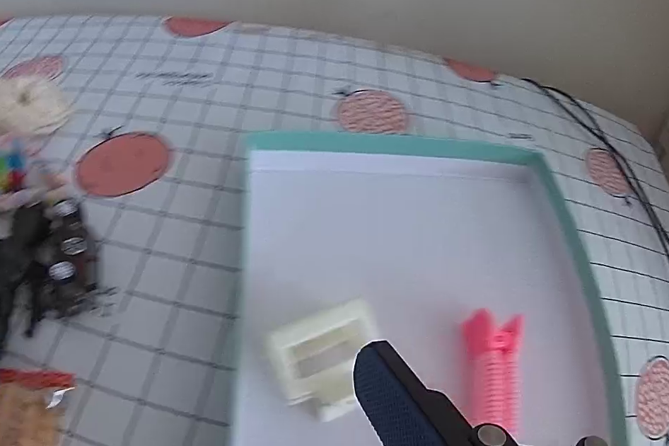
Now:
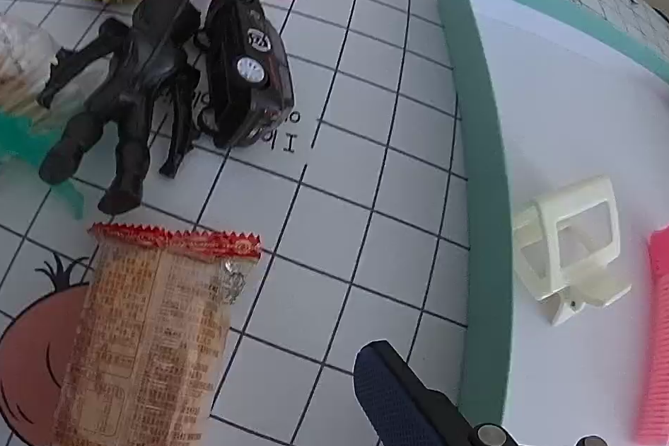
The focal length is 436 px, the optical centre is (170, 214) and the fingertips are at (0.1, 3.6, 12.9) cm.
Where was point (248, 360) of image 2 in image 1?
out of view
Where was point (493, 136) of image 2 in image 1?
[239, 288]
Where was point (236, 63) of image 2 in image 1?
[54, 266]
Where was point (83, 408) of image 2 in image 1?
out of view
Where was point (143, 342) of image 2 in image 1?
out of view
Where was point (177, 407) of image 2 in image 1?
out of view
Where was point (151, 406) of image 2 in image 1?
out of view
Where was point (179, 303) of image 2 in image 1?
[19, 412]
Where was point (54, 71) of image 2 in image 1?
out of view
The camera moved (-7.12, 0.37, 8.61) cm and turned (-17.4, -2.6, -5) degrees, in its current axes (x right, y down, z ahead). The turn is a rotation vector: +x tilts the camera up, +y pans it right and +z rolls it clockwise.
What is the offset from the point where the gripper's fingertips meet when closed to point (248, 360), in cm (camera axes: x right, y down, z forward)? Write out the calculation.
Same point in image 1: out of view, so can't triangulate
Estimated depth ≈ 13.3 cm
Right of the camera ≈ 2.5 cm
Down from the camera ≈ 4.7 cm
From the fingertips = (right, down, depth) - fingertips = (2.5, 4.7, 13.3) - (0.1, 3.6, 12.9) = (2.4, 1.1, 0.4) cm
Would the fingertips close on that exact spot? maybe
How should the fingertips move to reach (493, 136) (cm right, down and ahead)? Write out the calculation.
Same point in image 1: (239, 288)
Lens distortion: too large to triangulate
Estimated depth ≈ 12.3 cm
Right of the camera ≈ 11.6 cm
Down from the camera ≈ -2.8 cm
From the fingertips = (right, down, depth) - fingertips = (11.6, -2.8, 12.3) - (0.1, 3.6, 12.9) = (11.5, -6.4, -0.6) cm
Would the fingertips close on that exact spot? no
